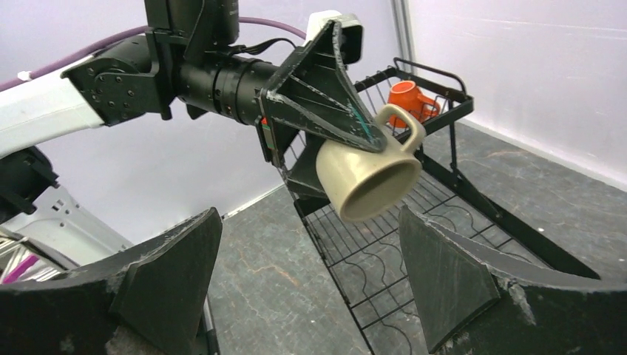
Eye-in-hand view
- If a horizontal line sweeps up the photo from its bottom edge, which would it touch first, the beige cup at pixel (x=369, y=179) or the orange cup at pixel (x=406, y=96)?
= the beige cup
- Treating the image as a 2D array with row 0 at the bottom, is the beige cup at pixel (x=369, y=179) in a lower-numbered row than the orange cup at pixel (x=406, y=96)?
= yes
- Is it correct to say that the orange cup at pixel (x=406, y=96) sits nearer to the camera than the beige cup at pixel (x=369, y=179)?
= no
- Which direction should the orange cup at pixel (x=406, y=96) be pushed, away from the camera or toward the camera, so it ends up the same distance from the lens as the beige cup at pixel (x=369, y=179)?
= toward the camera
